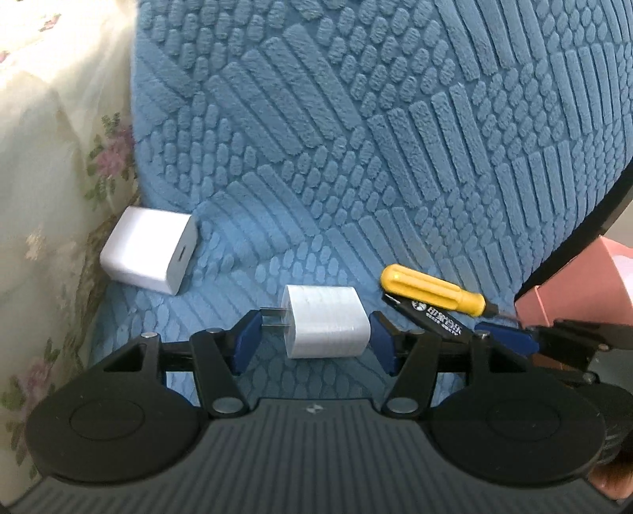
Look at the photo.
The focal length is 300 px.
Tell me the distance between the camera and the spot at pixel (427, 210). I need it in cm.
19.4
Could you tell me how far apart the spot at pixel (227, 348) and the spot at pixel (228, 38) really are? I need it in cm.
13.8
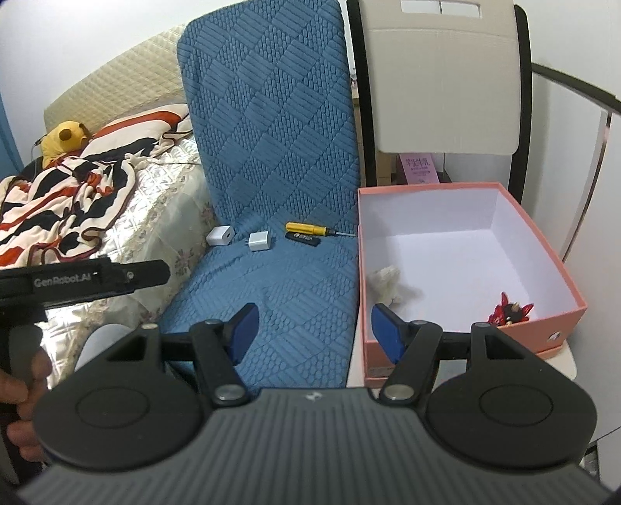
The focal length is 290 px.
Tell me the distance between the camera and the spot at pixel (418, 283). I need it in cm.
47.8
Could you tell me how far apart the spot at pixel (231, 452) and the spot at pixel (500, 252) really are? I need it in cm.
60.7
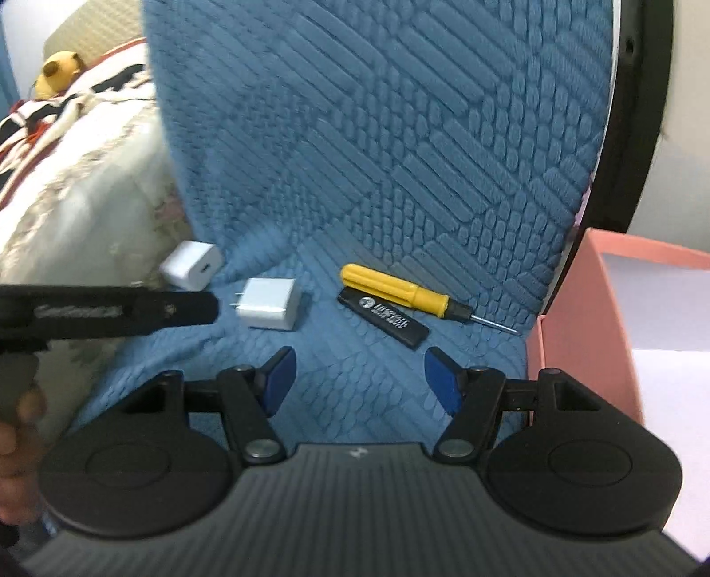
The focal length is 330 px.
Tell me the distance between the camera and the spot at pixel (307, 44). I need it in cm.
17.6
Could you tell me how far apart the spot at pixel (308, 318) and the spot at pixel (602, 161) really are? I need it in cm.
25.7
